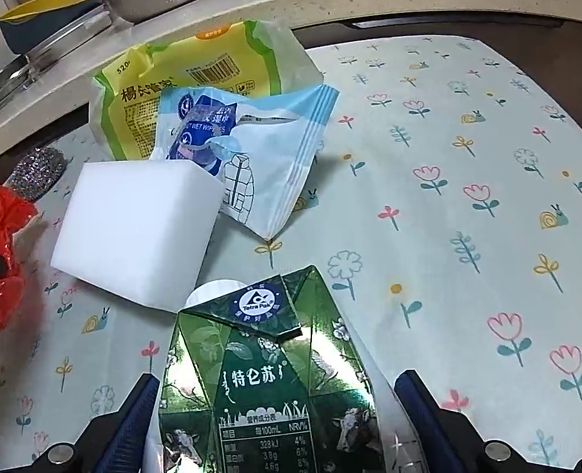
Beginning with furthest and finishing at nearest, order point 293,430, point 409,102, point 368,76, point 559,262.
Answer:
point 368,76
point 409,102
point 559,262
point 293,430

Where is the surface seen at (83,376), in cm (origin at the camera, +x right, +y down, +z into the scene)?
(-11.1, 7.2, 16.2)

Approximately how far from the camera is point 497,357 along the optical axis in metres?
0.120

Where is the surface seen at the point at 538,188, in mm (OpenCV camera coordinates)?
(137, -31, 169)

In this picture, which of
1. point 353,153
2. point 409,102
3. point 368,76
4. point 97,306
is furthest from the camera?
point 368,76

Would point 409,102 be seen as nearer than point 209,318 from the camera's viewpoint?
No

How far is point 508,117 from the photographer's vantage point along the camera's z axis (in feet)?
0.708

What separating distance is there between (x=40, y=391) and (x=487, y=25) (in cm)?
54.9

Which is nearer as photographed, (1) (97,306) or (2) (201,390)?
(2) (201,390)

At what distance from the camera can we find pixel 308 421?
83 mm

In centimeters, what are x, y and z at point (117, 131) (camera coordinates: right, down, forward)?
(-13.3, -8.6, 25.5)

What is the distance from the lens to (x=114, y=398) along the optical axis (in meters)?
0.149

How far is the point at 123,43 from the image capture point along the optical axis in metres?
0.410

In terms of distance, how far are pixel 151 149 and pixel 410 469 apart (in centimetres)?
27.0

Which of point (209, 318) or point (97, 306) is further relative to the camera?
point (97, 306)

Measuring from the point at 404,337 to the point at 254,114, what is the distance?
130mm

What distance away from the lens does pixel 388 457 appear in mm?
75

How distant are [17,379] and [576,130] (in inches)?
16.42

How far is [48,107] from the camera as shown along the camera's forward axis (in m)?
0.391

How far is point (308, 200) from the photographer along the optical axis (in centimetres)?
20.3

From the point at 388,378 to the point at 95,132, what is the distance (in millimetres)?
264

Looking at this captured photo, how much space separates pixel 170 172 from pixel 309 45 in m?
0.298

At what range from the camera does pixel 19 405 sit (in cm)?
15.9
